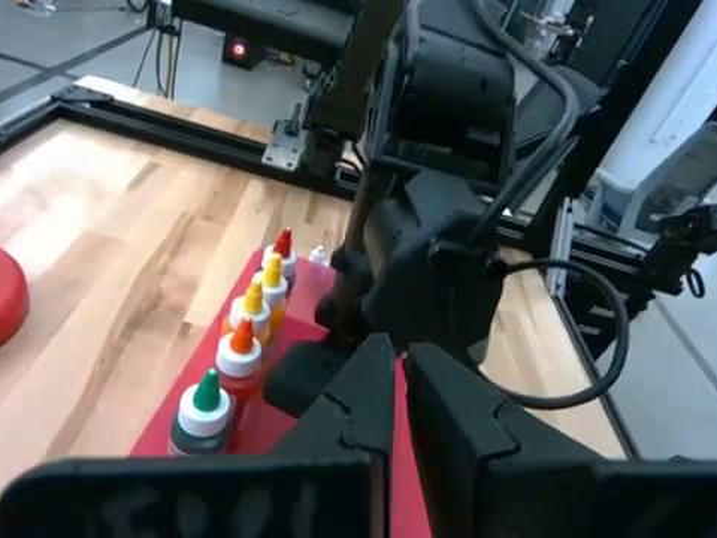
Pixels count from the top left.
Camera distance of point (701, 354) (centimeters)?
Approx. 247.5 centimeters
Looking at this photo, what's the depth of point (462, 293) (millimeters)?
Approx. 221 millimeters
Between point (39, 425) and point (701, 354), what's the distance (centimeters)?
Approx. 295.5 centimeters
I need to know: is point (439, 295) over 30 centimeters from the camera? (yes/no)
No
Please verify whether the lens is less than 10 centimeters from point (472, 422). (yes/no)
Yes
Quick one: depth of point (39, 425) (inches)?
Approx. 12.9 inches
